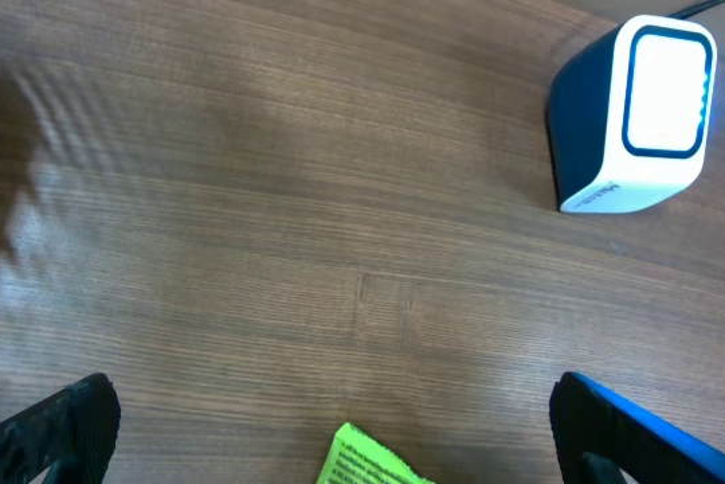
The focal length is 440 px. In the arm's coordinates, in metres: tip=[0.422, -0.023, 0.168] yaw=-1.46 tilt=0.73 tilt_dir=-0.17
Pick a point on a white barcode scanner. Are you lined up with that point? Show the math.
White barcode scanner: pixel (629, 102)
Spot straight below the gripper: (263, 366)
Offset right in the picture ≈ 0.228 m
Offset up in the picture ≈ 0.172 m
Picture right, in the arm's axes = (cos(yaw), sin(yaw)) = (cos(-1.46), sin(-1.46)) = (0.111, -0.994)
Picture up, in the arm's axes = (-sin(yaw), cos(yaw)) = (0.994, 0.111)
Move = offset right × picture right + offset up × picture up = 0.228 × (0.111, -0.994) + 0.172 × (0.994, 0.111) = (0.196, -0.208) m
Target = tip + move = (0.422, -0.023) + (0.196, -0.208) = (0.618, -0.231) m
Distance to move = √(0.196² + (-0.208)²) = 0.286 m
Lined up (within 0.02 m)? 0.286 ≥ 0.02, so no
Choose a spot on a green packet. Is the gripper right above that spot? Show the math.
Green packet: pixel (364, 463)
Spot straight below the gripper: (263, 366)
Offset right in the picture ≈ 0.063 m
Offset up in the picture ≈ -0.056 m
Picture right, in the arm's axes = (cos(yaw), sin(yaw)) = (cos(-1.46), sin(-1.46)) = (0.111, -0.994)
Picture up, in the arm's axes = (-sin(yaw), cos(yaw)) = (0.994, 0.111)
Move = offset right × picture right + offset up × picture up = 0.063 × (0.111, -0.994) + (-0.056) × (0.994, 0.111) = (-0.049, -0.069) m
Target = tip + move = (0.422, -0.023) + (-0.049, -0.069) = (0.373, -0.092) m
Distance to move = √((-0.049)² + (-0.069)²) = 0.085 m
Lined up (within 0.02 m)? 0.085 ≥ 0.02, so no
